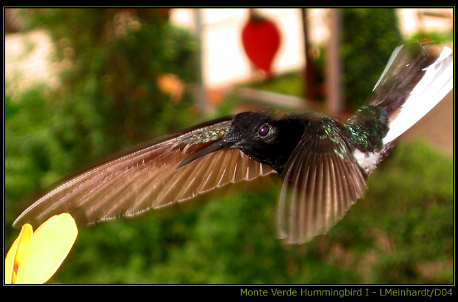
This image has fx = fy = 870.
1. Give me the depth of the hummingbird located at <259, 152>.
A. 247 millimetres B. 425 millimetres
A
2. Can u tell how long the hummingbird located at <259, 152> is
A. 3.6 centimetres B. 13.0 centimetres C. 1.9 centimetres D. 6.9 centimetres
B
